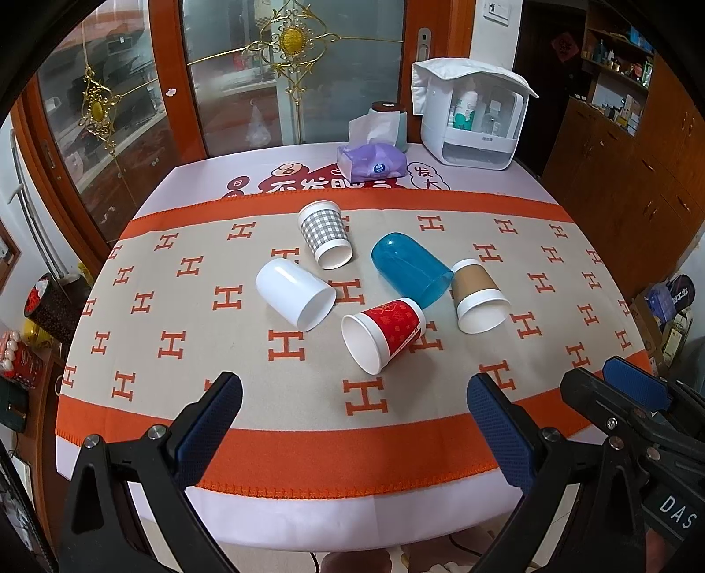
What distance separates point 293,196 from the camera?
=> 51.5cm.
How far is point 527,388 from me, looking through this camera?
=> 29.0cm.
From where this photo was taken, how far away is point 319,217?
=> 37.4cm.
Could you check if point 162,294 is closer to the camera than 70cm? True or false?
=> True.
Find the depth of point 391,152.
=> 52.7cm.
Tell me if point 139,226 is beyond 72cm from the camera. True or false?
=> False.
